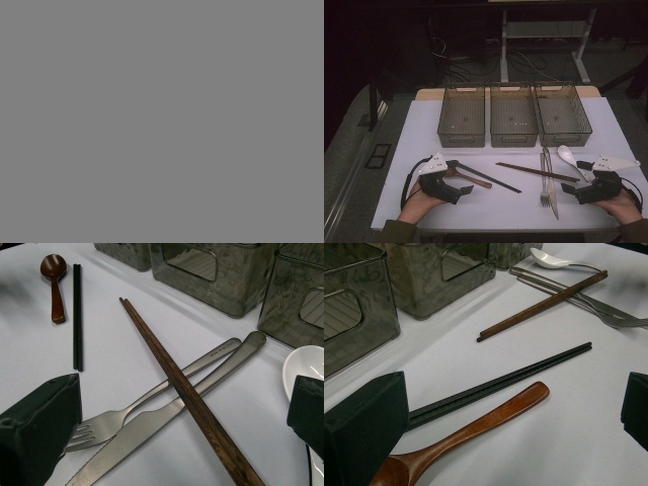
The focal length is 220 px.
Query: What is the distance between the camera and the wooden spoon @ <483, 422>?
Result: 15.9 centimeters
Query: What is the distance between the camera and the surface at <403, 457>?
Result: 13.8 centimeters
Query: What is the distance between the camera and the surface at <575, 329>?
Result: 25.5 centimeters
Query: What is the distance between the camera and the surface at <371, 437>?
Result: 6.5 centimeters
